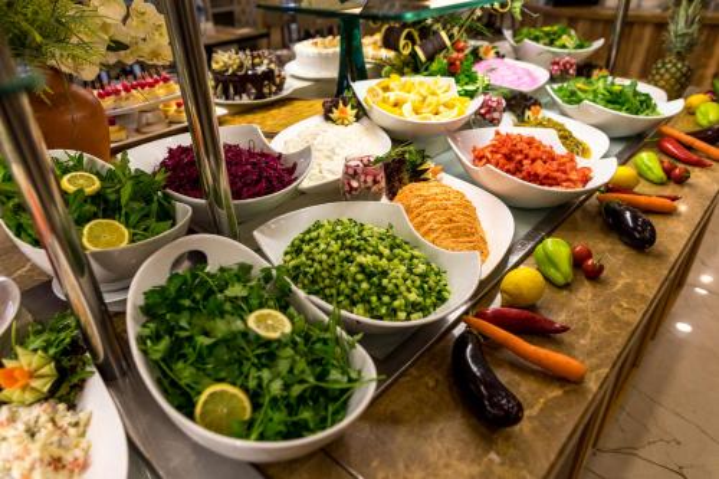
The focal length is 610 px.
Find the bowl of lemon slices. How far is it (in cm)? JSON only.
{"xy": [416, 105], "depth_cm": 136.6}
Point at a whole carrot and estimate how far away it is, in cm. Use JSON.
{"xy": [531, 351], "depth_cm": 81.6}
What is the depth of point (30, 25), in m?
0.97
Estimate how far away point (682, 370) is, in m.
1.62
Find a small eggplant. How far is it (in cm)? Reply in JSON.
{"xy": [482, 383], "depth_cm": 75.6}
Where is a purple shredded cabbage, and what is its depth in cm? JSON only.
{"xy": [239, 171], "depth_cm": 104.4}
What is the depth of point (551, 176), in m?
1.14
